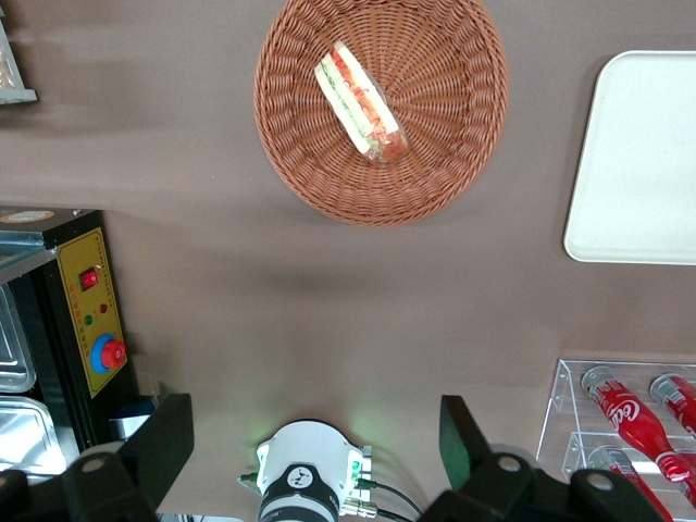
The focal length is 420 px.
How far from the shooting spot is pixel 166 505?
0.839 m

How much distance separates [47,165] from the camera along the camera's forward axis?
59.5cm

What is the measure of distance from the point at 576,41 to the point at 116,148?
1.995 feet

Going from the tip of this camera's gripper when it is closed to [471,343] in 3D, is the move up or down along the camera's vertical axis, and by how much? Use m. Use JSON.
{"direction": "down", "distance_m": 0.067}

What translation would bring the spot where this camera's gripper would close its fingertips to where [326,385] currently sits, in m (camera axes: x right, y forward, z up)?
(-0.028, 0.543, -0.147)

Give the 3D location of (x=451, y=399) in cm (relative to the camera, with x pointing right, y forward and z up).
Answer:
(3.3, 14.0, -4.4)

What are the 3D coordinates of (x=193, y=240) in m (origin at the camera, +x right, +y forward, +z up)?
(-0.234, 0.624, 0.038)

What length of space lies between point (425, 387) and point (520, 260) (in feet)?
0.845

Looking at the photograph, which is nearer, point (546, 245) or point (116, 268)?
point (546, 245)

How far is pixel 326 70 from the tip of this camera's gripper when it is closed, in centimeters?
42.6

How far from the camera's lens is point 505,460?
0.105m

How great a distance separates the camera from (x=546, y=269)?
0.607m

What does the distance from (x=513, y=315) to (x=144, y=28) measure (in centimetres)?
63.8

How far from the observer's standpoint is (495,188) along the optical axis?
0.569 metres

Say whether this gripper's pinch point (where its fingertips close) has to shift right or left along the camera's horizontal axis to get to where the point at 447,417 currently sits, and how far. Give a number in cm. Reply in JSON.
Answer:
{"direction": "right", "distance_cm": 4.3}

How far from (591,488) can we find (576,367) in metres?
0.652

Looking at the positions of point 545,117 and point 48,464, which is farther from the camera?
point 48,464

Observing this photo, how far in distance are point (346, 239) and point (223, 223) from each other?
7.08 inches

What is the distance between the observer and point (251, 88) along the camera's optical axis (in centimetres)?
54.1

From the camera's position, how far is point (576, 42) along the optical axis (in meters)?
0.500

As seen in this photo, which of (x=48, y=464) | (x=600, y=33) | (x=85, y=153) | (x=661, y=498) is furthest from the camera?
(x=661, y=498)

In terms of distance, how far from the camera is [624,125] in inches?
20.82

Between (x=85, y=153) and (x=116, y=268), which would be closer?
(x=85, y=153)

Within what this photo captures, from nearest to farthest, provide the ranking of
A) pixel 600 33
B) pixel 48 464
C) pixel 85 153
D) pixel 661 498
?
pixel 600 33, pixel 85 153, pixel 48 464, pixel 661 498

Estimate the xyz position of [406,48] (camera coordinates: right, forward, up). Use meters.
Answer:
(0.066, 0.503, 0.261)

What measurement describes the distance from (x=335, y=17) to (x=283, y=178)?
19.9cm

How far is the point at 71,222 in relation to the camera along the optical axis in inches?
21.63
